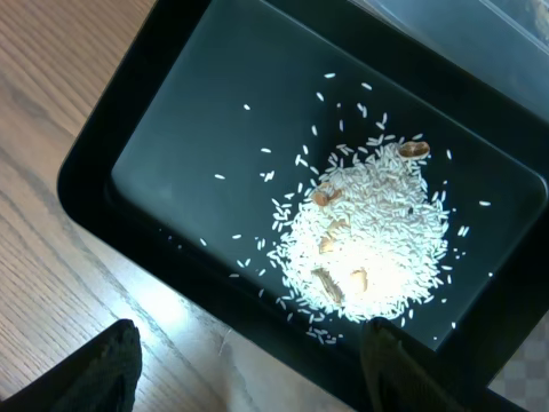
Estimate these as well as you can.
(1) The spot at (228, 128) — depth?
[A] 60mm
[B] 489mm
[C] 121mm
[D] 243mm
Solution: D
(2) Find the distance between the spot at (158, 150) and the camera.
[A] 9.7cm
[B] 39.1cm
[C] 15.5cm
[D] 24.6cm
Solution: D
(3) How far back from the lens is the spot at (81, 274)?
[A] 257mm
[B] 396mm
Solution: A
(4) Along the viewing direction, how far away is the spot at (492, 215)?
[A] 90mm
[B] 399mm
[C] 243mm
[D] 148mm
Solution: C
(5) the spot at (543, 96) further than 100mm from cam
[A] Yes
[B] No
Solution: A
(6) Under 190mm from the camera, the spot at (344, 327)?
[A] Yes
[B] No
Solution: B
